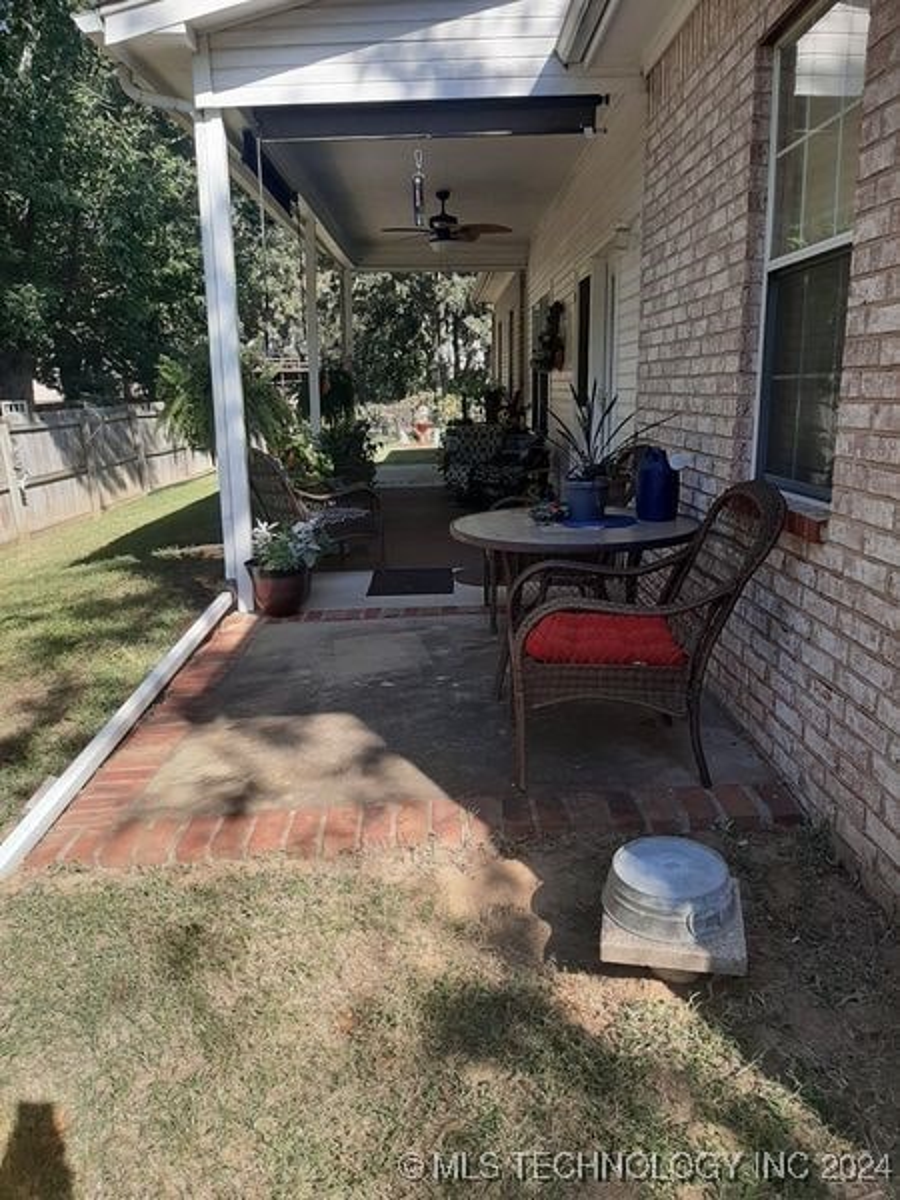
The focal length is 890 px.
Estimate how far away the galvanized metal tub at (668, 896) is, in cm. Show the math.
Edges: (601, 892), (736, 892)
Real span ≈ 29.9 cm
Apparent span = 736 − 601 = 135 px
Distance from the camera = focal length × real span ÷ apparent span = 890 × 29.9 ÷ 135 = 197.1 cm
